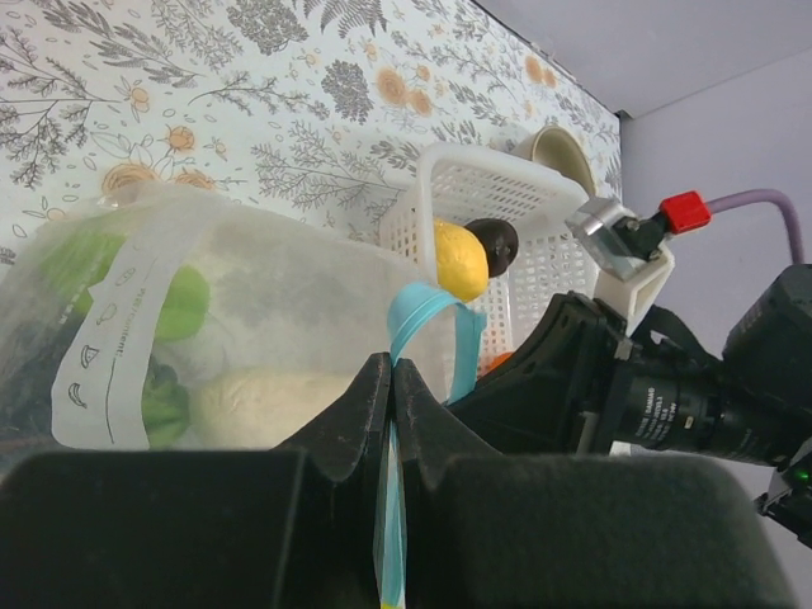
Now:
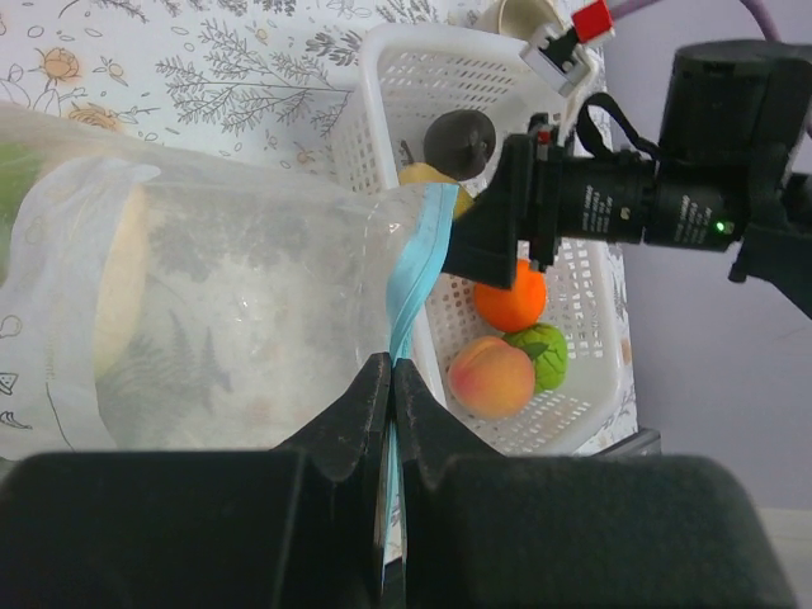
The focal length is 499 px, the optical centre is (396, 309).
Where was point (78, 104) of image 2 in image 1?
[186, 169]
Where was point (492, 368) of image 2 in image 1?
hidden
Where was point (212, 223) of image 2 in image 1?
[270, 280]
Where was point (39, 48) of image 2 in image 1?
[169, 125]
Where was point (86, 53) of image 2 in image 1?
[202, 133]
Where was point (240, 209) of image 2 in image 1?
[295, 272]
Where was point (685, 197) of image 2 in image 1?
moved
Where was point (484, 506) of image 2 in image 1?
on the gripper
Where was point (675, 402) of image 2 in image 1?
hidden
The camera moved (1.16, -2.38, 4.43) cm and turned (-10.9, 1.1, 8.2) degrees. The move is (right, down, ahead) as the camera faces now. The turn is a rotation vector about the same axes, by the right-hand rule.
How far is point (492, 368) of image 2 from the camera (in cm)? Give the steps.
In image 1: hidden, so can't triangulate
Depth by eye ≈ 43.3 cm
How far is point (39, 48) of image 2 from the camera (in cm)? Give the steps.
In image 1: (169, 125)
Lens distortion: small
Without the rotation = (169, 125) rotated by (10.9, -1.1, -8.2) degrees = (103, 46)
Disparity in x = 103 - 39 = 64 px
Pixels from centre = 103 - 396 = -293 px
Depth = (focal length × move right - pixels from centre × move ahead) / disparity = (499 × 1.16 - (-293) × 4.43) / 64 = (578.84 - (-1297.99)) / 64 = 1876.83 / 64 = 29.3 cm
